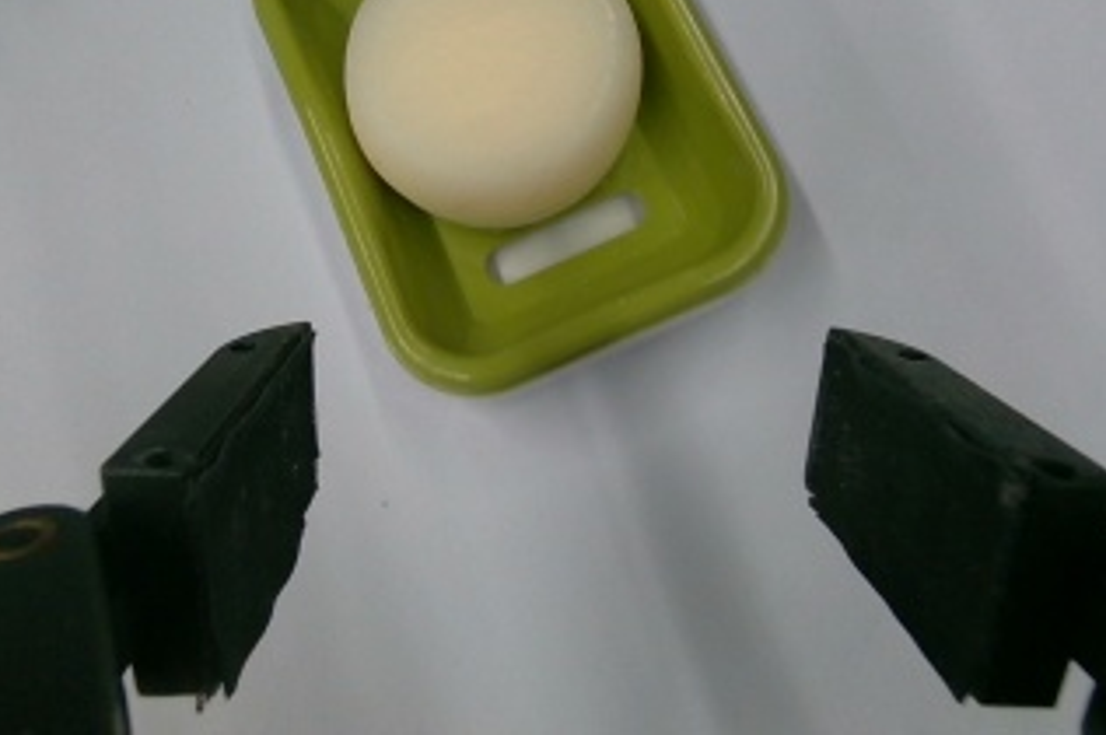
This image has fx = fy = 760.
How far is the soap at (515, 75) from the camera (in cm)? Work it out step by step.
Actual size ~ 6.5 cm
Opposite edges: (344, 75), (642, 75)
Size in the image = 642 - 344 = 298 px
Distance = focal length * actual size / size in the image = 760 * 6.5 / 298 = 16.6 cm
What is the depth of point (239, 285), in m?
0.21
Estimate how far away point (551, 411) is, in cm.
19.4
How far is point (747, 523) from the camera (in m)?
0.18
